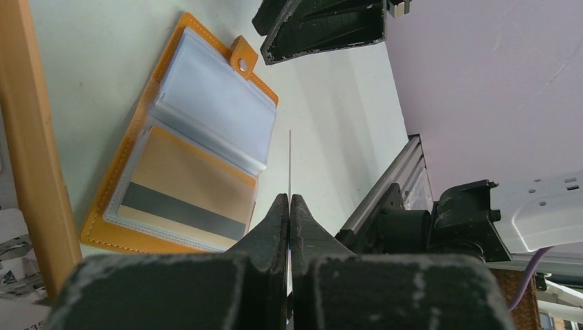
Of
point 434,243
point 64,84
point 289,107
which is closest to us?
point 64,84

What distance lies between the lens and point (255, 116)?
0.23m

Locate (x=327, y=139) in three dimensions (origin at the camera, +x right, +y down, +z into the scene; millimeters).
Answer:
(40, -31, 341)

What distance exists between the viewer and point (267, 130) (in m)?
0.24

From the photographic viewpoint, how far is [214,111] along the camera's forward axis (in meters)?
0.20

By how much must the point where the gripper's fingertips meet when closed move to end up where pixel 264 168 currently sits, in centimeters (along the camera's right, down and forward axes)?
(-2.1, -1.6, 8.2)

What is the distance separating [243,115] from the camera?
0.22 m

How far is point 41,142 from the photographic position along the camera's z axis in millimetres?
117

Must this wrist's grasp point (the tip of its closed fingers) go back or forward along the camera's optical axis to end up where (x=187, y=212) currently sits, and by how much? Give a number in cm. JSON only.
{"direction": "forward", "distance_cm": 3.1}

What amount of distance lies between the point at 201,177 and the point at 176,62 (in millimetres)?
74

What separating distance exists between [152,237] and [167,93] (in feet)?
0.28

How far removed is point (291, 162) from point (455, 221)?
0.19m

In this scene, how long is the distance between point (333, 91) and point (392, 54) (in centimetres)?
31.2

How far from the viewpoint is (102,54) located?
16.1 centimetres

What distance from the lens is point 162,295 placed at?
3.1 centimetres

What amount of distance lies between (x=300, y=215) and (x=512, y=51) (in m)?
0.58

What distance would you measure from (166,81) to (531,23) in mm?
575

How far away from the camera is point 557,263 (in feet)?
1.86

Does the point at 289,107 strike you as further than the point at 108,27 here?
Yes

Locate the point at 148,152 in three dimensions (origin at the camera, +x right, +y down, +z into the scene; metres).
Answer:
(-0.081, -0.008, 0.165)

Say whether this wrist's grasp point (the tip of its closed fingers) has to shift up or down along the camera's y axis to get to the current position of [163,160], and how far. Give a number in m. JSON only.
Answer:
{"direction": "up", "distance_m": 0.021}

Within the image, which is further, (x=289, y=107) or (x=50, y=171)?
(x=289, y=107)

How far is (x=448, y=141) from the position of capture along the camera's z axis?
24.24 inches

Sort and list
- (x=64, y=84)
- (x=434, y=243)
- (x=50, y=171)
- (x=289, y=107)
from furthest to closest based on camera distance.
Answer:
(x=434, y=243), (x=289, y=107), (x=64, y=84), (x=50, y=171)

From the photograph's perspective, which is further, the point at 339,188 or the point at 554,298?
the point at 554,298

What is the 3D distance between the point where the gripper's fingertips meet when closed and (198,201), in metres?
0.07

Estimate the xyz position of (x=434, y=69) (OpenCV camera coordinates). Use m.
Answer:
(0.277, -0.190, 0.573)
